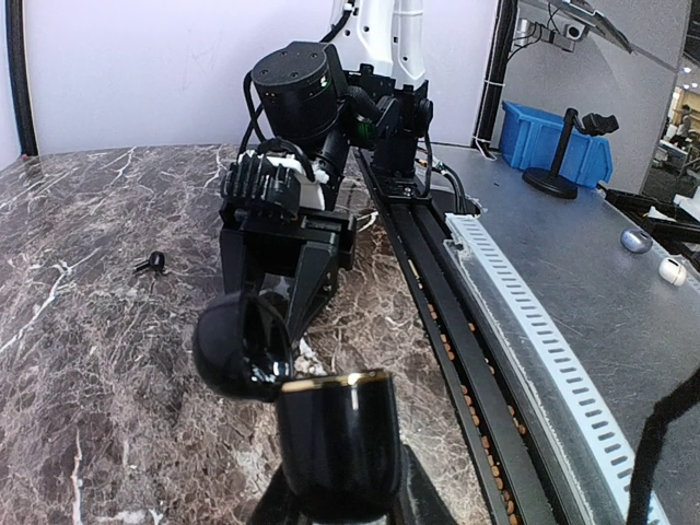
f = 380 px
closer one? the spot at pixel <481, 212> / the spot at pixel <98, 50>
spot at pixel <481, 212>
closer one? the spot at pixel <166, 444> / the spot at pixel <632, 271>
spot at pixel <166, 444>
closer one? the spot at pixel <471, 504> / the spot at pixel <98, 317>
spot at pixel <471, 504>
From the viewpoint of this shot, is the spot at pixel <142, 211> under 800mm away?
yep
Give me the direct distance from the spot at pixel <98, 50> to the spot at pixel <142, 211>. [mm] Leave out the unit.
461
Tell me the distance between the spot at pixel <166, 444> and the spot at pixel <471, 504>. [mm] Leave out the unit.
177
